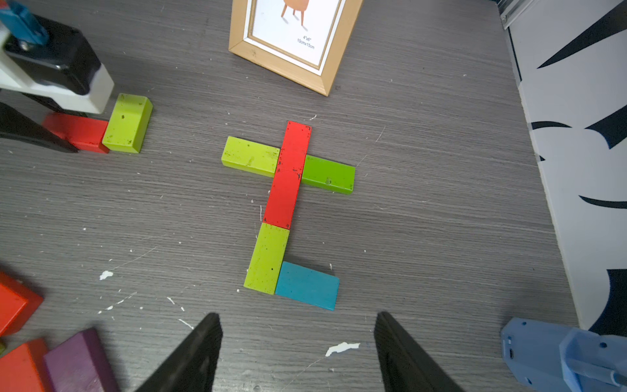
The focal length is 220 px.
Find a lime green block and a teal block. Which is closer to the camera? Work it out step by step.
Lime green block: pixel (127, 125), depth ≈ 23.4 cm
Teal block: pixel (303, 285), depth ≈ 20.7 cm
Compare the depths: 20.7 < 23.4
Answer: teal block
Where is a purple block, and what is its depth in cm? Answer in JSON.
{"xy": [79, 369], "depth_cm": 17.1}
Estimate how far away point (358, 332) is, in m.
0.21
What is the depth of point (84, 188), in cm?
22.5
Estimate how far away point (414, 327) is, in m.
0.22
